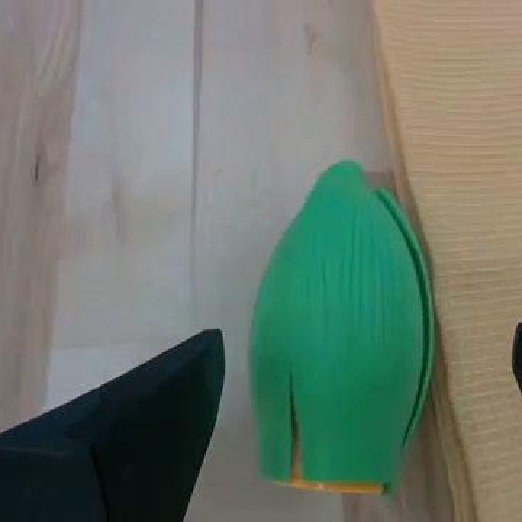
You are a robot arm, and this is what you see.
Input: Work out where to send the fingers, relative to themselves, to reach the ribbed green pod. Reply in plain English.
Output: To get to the ribbed green pod: 0.6 cm left, 0.3 cm up and 0.1 cm forward.
